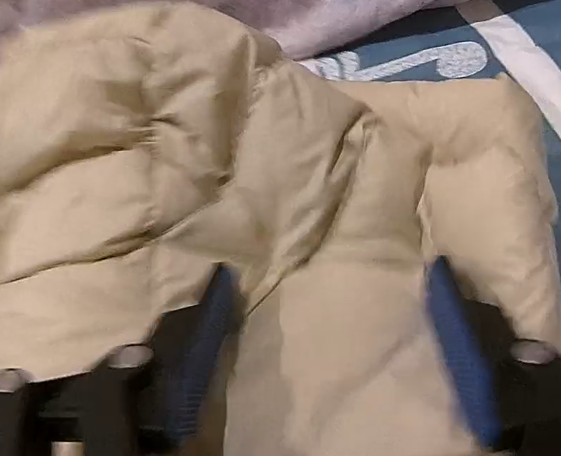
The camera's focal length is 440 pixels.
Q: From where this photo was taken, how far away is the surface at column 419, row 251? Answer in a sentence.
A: The surface at column 419, row 251 appears at a camera distance of 12.8 centimeters.
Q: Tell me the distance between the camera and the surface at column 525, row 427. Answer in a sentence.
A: The z-distance from the camera to the surface at column 525, row 427 is 5.9 centimeters.
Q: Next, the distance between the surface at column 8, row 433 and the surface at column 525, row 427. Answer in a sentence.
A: The surface at column 525, row 427 lies at a distance from the surface at column 8, row 433 of about 8.8 centimeters.
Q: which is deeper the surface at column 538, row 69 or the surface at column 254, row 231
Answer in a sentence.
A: Checking the surface at column 538, row 69 against the surface at column 254, row 231, the farther from the camera turns out to be the surface at column 538, row 69.
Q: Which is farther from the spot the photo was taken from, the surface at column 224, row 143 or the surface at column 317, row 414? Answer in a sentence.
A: Of the surface at column 224, row 143 and the surface at column 317, row 414, the more remote from the camera is the surface at column 224, row 143.
